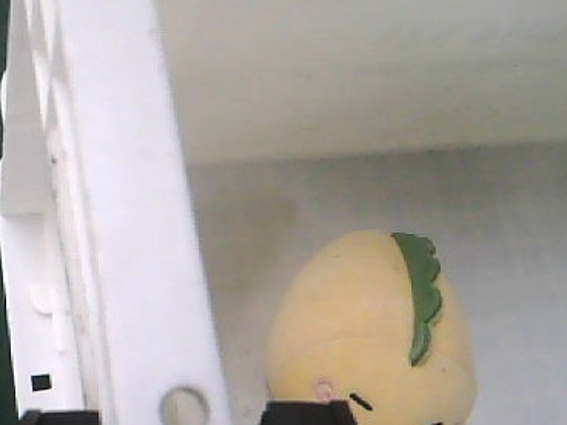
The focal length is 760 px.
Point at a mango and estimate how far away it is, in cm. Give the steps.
Pixel: (372, 344)
Opposite edges: (291, 283), (475, 390)
Size in the image = sqrt((475 - 291)^2 + (390 - 283)^2) = 213 px
Real size ≈ 7.6 cm
Depth = focal length * real size / size in the image = 760 * 7.6 / 213 = 27.1 cm
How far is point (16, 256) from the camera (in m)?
0.329
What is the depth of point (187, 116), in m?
0.314
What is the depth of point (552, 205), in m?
0.400
